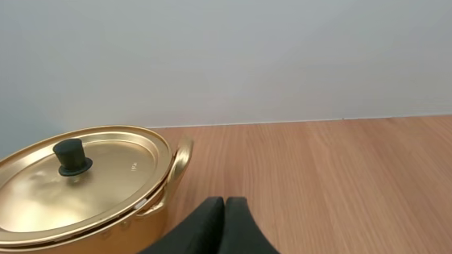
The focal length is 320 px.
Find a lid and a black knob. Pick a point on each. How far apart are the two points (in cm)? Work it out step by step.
Lid: pixel (71, 183), depth ≈ 26.4 cm
Black knob: pixel (69, 151), depth ≈ 26.5 cm
Gap in the image plane ≈ 2.7 cm
Depth gap = 26.5 − 26.4 = 0.1 cm
Total distance = √(gap in the image plane² + depth gap²) = √(2.7² + 0.1²) = 2.7 cm
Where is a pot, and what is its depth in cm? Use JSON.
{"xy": [83, 206], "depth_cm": 23.9}
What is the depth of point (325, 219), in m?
0.314
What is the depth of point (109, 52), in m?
0.445
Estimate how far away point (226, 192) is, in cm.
35.9
